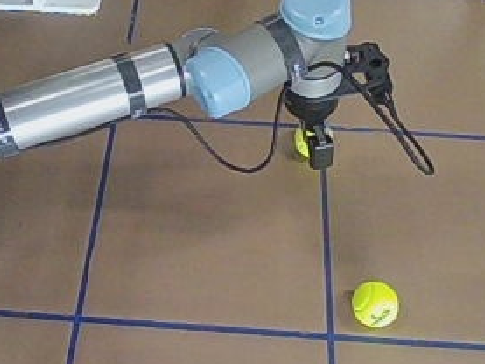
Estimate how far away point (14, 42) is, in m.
1.359
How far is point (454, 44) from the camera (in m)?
1.359
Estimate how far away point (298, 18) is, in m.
0.686
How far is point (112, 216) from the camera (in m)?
1.126
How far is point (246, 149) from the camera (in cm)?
120.7
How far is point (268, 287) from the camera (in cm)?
105.3
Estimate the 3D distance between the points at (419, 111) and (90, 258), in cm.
68.6
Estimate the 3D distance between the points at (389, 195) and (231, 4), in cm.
55.1
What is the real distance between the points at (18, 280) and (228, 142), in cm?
44.7
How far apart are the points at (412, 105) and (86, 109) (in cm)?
74.6
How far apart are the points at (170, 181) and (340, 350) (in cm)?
40.5
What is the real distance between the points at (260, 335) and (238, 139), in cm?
37.5
